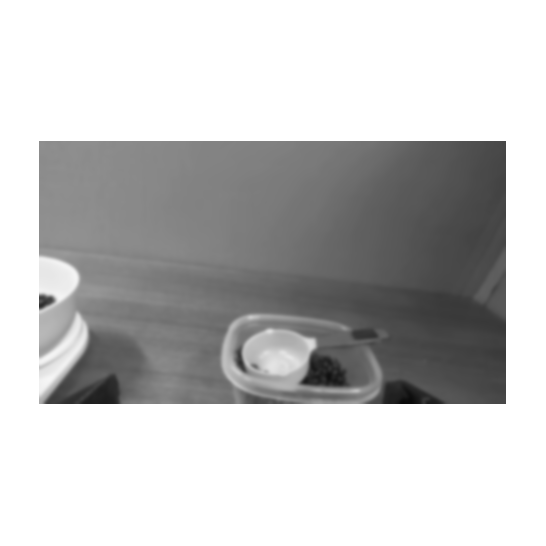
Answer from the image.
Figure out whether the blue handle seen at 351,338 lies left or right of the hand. right
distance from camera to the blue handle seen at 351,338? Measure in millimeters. 301
